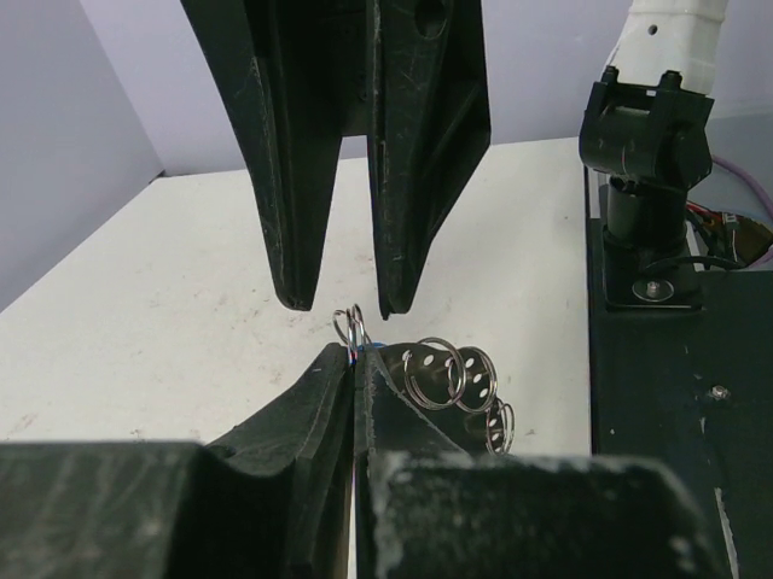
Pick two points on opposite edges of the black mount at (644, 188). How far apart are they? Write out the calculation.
Actual span ≈ 16.8 cm
Opposite edges: (642, 307), (646, 86)
Apparent span = √((646 - 642)² + (307 - 86)²) = 221 px
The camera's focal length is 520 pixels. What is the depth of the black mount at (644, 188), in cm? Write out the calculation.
Depth = focal length · actual span / apparent span = 520 · 16.8 / 221 = 39.5 cm
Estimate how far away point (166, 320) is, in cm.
56.7
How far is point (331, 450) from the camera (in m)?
0.091
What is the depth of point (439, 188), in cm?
17.1
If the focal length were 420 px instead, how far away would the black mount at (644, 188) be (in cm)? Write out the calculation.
Depth = focal length · actual span / apparent span = 420 · 16.8 / 221 = 31.9 cm
